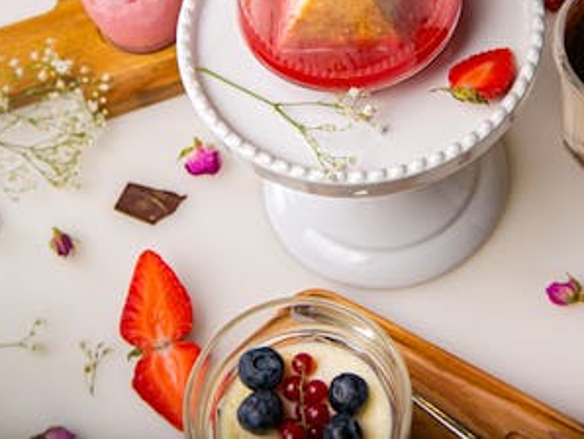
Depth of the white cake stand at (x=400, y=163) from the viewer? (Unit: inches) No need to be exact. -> The camera is 27 inches from the white cake stand at (x=400, y=163).
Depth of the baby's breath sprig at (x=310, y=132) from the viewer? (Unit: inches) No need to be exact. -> The camera is 28 inches from the baby's breath sprig at (x=310, y=132).
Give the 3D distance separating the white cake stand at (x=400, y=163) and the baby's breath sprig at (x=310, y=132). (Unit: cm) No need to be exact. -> I'd say 4 centimetres.
